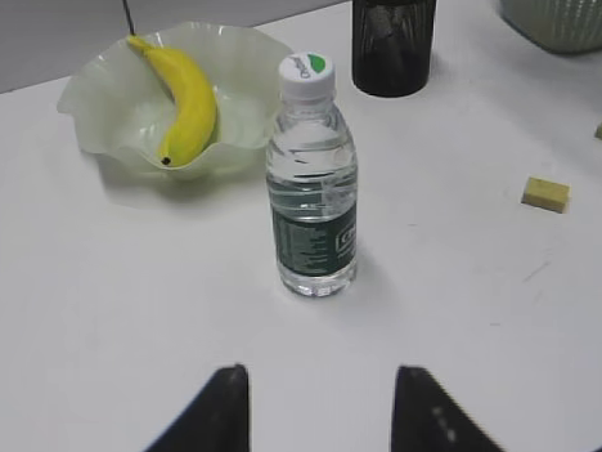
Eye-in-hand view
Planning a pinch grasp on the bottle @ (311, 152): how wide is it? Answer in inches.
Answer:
That'd be about 2 inches.
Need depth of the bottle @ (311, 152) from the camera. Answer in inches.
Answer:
Maybe 14 inches.
